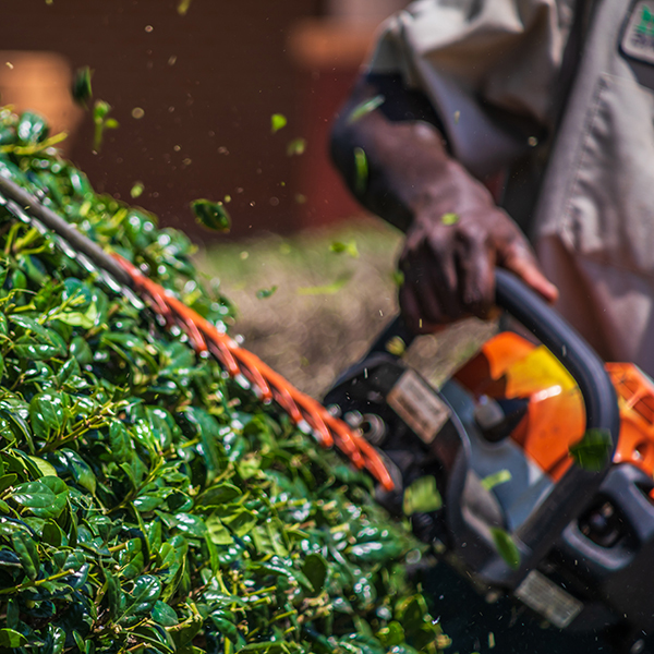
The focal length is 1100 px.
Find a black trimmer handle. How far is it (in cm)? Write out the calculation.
Location: (594, 411)
Endpoints: (533, 291), (535, 566)
Size in the image = √((535 − 533)² + (566 − 291)²) = 275 px
True size ≈ 18.0 cm
Distance = focal length × true size / size in the image = 1100 × 18.0 / 275 = 72.0 cm
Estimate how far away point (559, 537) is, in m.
0.715
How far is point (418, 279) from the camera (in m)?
0.854
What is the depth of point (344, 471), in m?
0.743
